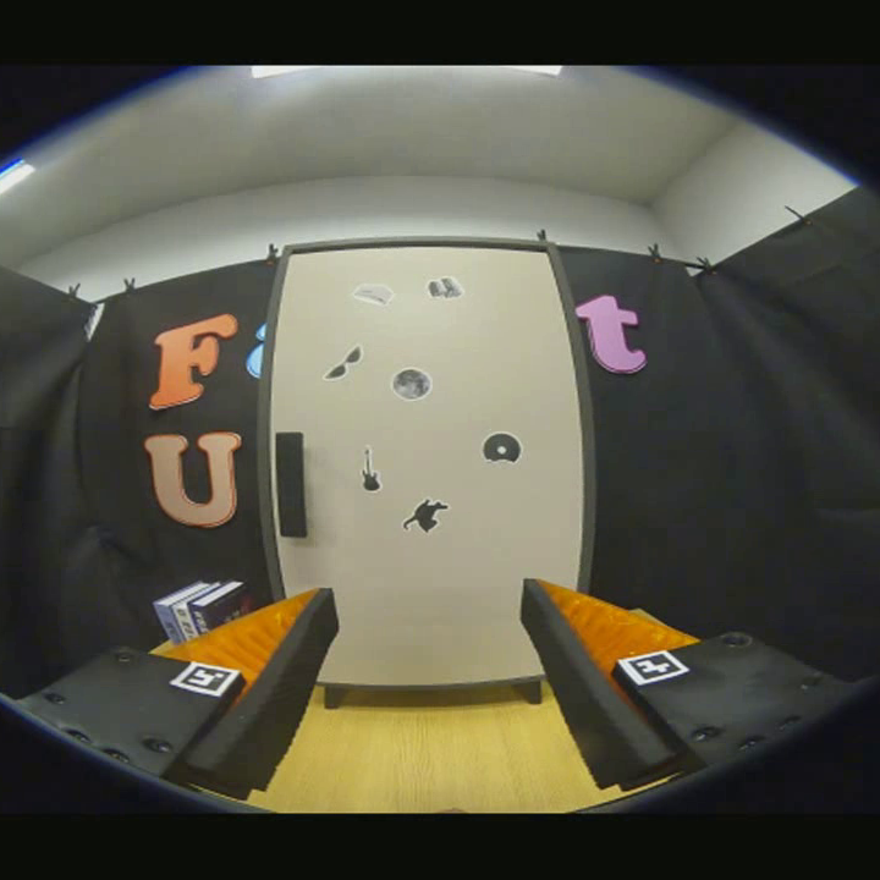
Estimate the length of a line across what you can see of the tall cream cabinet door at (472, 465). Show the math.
Physical size ≈ 35.7 cm
Edges: (302, 465), (586, 465)
Size in the image = 586 - 302 = 284 px
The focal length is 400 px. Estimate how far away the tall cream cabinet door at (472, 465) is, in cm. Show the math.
Depth = focal length * physical size / size in the image = 400 * 35.7 / 284 = 50.3 cm
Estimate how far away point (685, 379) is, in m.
1.025
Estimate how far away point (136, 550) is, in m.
1.010
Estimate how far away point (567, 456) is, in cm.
47.9
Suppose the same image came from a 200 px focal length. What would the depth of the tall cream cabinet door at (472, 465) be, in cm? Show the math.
Depth = focal length * physical size / size in the image = 200 * 35.7 / 284 = 25.1 cm
